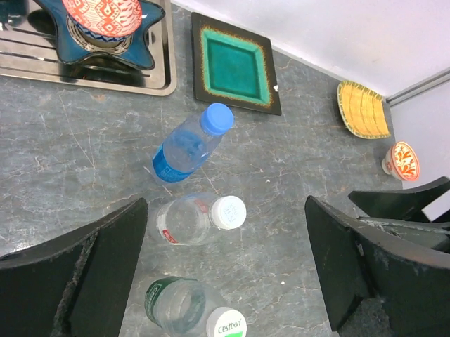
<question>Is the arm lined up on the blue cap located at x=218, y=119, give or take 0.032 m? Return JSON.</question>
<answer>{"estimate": false}</answer>
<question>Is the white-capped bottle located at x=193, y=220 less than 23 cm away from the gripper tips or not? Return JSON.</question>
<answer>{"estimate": true}</answer>
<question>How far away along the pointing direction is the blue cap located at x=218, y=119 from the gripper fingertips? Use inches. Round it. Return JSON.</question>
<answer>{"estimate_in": 6}</answer>
